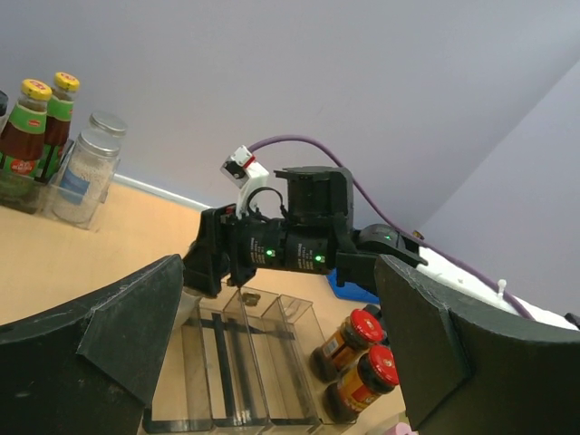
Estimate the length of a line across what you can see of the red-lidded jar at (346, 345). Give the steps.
Real size ≈ 14.7 cm
Edges: (316, 376), (374, 318)
Apparent size = √((374 - 316)² + (376 - 318)²) = 82 px
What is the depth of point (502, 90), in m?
0.899
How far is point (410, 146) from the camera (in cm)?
92.4
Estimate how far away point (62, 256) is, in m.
0.518
